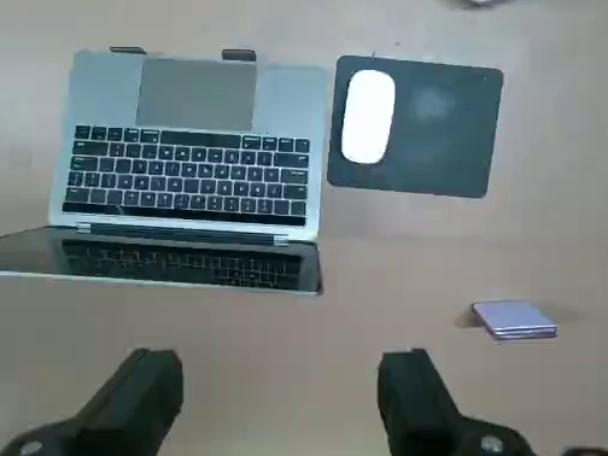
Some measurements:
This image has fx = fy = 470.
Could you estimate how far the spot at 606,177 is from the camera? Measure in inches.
23.2
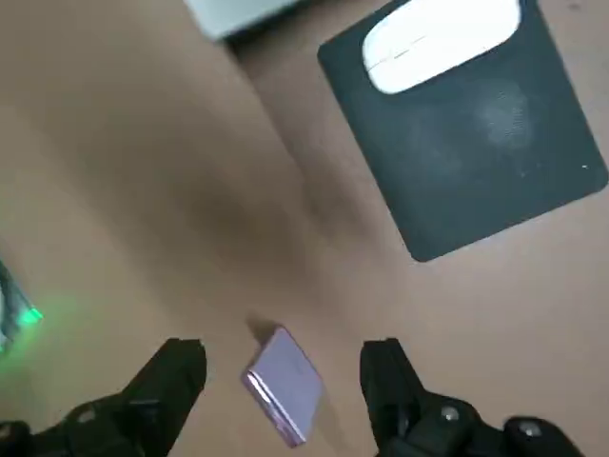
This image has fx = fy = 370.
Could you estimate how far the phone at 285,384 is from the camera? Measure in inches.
12.4
